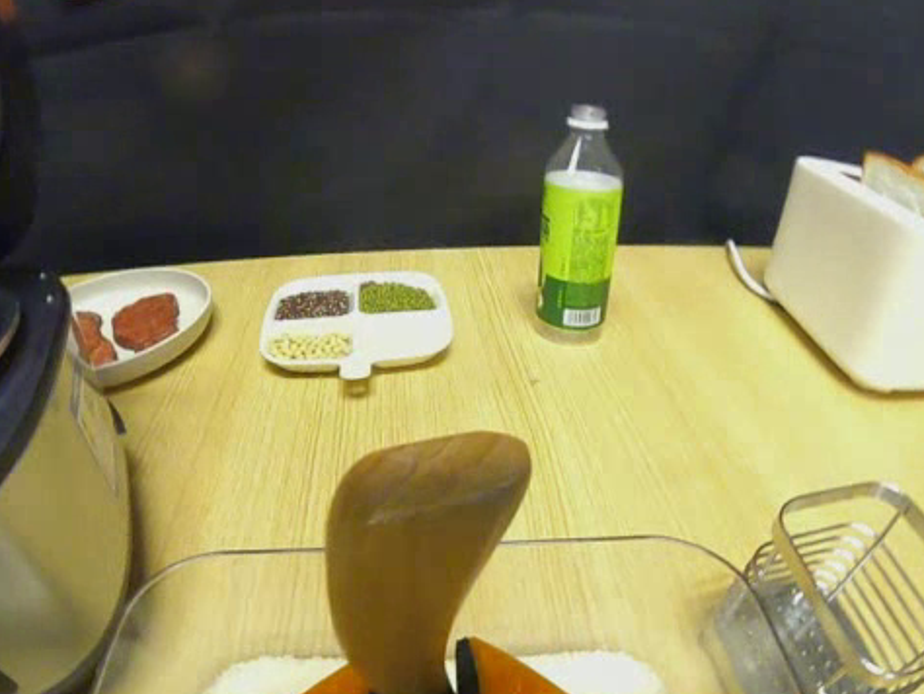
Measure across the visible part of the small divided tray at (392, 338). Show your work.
Physical size ≈ 15.6 cm
Edges: (260, 333), (451, 318)
Size in pixels = √((451 - 260)² + (333 - 318)²) = 192 px
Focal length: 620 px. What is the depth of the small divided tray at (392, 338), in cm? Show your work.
Depth = focal length · physical size / size in pixels = 620 · 15.6 / 192 = 50.4 cm
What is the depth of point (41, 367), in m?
0.211
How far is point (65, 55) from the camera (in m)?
0.526
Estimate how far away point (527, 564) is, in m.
0.295
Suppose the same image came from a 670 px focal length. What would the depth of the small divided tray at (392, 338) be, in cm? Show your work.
Depth = focal length · physical size / size in pixels = 670 · 15.6 / 192 = 54.4 cm
